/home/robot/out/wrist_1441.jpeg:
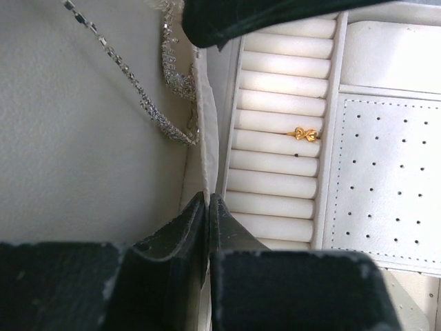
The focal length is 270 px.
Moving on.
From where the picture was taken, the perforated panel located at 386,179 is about 166 millimeters away.
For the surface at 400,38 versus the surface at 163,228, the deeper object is the surface at 400,38.
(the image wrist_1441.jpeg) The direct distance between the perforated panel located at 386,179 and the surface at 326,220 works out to 45 millimeters.
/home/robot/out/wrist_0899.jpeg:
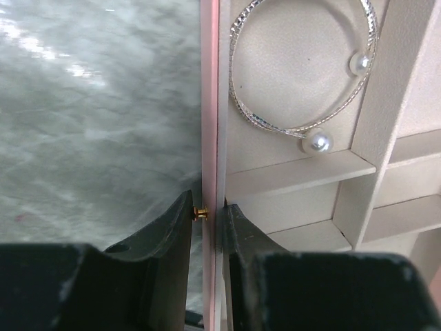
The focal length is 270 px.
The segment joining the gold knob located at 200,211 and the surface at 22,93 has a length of 99 millimeters.
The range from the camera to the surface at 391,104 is 130 millimeters.
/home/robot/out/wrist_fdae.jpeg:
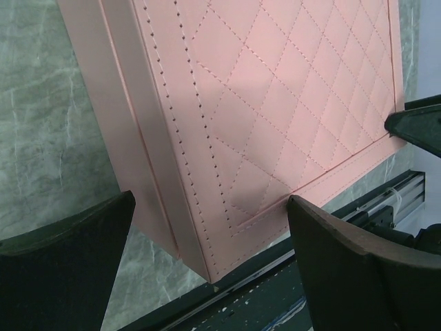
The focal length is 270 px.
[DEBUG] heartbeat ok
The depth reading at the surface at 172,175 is 114 millimeters.
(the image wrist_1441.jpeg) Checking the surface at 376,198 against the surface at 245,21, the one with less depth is the surface at 245,21.
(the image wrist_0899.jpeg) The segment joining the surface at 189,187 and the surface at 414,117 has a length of 141 millimeters.
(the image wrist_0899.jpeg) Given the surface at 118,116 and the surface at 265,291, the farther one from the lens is the surface at 118,116.
